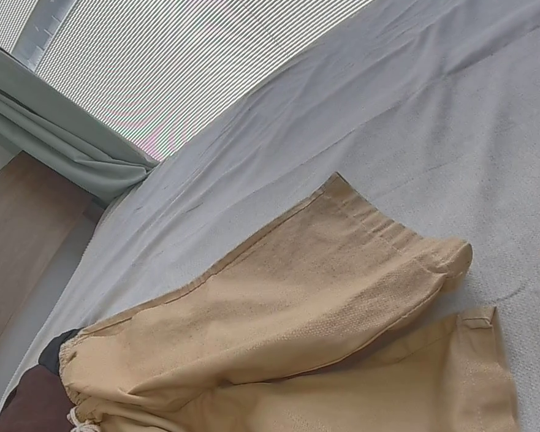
From the camera's point of view, is the point at (314, 359) or the point at (38, 182) farther away? The more distant is the point at (38, 182).
From the camera's point of view, is the point at (412, 147) or the point at (84, 121) farther away? The more distant is the point at (84, 121).
From the camera's point of view, is the point at (142, 197) or the point at (416, 217) farther away? The more distant is the point at (142, 197).
